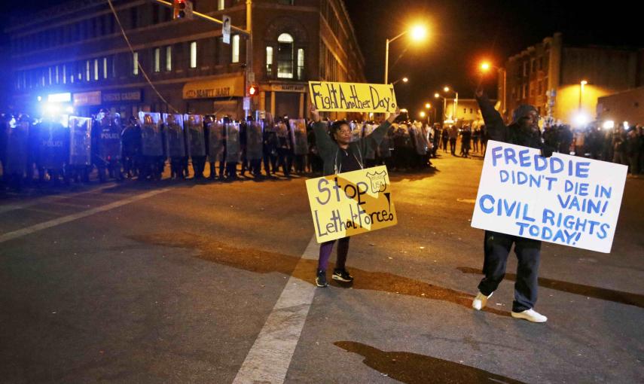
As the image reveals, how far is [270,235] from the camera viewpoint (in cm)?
945

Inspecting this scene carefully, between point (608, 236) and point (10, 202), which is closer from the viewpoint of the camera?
point (608, 236)

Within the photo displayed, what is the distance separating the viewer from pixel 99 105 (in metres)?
50.7

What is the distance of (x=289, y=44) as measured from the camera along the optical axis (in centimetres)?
3806

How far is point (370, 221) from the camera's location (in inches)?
260

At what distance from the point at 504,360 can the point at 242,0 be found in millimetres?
35650

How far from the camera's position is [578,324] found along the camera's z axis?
541 cm

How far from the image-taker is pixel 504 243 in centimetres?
564

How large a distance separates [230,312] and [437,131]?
32.3 metres

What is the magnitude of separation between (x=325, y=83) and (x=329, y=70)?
4069 centimetres

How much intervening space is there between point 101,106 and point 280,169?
32805mm

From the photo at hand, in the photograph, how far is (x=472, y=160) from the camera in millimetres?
30719

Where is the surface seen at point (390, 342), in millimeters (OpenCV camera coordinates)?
(530, 1162, 4879)

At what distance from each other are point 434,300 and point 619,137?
20.3 meters

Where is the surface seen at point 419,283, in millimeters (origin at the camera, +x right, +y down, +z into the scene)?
(1038, 977, 6738)

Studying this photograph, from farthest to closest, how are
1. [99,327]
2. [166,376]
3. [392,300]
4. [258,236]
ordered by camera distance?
[258,236], [392,300], [99,327], [166,376]

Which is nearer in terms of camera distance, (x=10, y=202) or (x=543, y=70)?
(x=10, y=202)

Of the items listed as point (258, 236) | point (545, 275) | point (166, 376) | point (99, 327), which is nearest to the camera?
point (166, 376)

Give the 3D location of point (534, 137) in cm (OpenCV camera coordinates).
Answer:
(191, -49, 567)

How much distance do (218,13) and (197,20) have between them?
2.51 m

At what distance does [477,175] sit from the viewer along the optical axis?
21844mm

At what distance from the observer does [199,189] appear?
15367mm

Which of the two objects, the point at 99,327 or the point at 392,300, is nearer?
the point at 99,327
